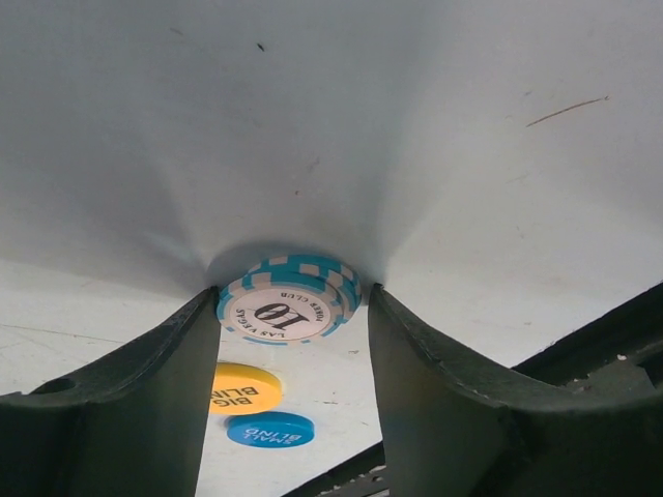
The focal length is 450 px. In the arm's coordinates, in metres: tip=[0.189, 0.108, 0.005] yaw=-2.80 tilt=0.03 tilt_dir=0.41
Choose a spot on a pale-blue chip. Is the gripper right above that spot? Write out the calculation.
Pale-blue chip: at (288, 307)
Going straight down, the gripper lands at: (293, 299)
Gap right in the picture: about -0.002 m
Gap up in the picture: about 0.009 m
Picture right, in the arm's axes = (cos(yaw), sin(yaw)) = (cos(-2.80), sin(-2.80)) = (-0.942, -0.335)
Picture up, in the arm's axes = (-sin(yaw), cos(yaw)) = (0.335, -0.942)
Move = gap right * picture right + gap up * picture up = -0.002 * (-0.942, -0.335) + 0.009 * (0.335, -0.942) = (0.005, -0.008) m
Goal = tip + move = (0.189, 0.108) + (0.005, -0.008) = (0.194, 0.100) m
Length of the move = sqrt(0.005^2 + (-0.008)^2) = 0.009 m
Lined up (within 0.02 m)? 0.009 < 0.02, so yes
